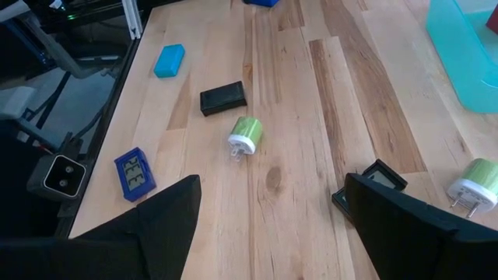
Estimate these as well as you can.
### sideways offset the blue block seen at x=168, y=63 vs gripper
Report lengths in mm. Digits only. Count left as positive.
+151

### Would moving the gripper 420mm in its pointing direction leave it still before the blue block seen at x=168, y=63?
no

